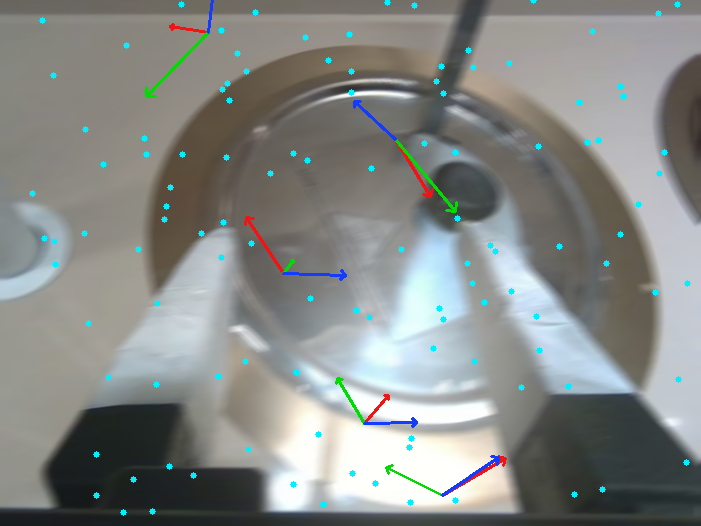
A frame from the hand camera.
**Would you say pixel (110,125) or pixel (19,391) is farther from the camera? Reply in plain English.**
Ranking pixel (110,125) and pixel (19,391) by depth, the farther comes out as pixel (110,125).

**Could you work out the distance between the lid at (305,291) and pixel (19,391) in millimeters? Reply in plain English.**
The distance separating the lid at (305,291) and pixel (19,391) is roughly 151 mm.

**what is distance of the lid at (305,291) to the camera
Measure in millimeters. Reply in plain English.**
From the viewpoint of this photo, the lid at (305,291) is 267 mm away.

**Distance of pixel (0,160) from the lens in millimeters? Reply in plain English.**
The depth at pixel (0,160) is 270 mm.

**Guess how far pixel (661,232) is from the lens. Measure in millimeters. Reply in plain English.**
The depth at pixel (661,232) is 342 mm.

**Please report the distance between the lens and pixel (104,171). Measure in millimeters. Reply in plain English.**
The distance from the camera to pixel (104,171) is 281 mm.

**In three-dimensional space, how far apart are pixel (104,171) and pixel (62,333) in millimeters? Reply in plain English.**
The distance of pixel (104,171) from pixel (62,333) is about 106 mm.

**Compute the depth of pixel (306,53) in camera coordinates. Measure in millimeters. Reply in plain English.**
By my estimate, pixel (306,53) is 363 mm from the camera.

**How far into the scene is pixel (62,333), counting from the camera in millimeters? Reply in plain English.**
In this image, the depth of pixel (62,333) is roughly 230 mm.

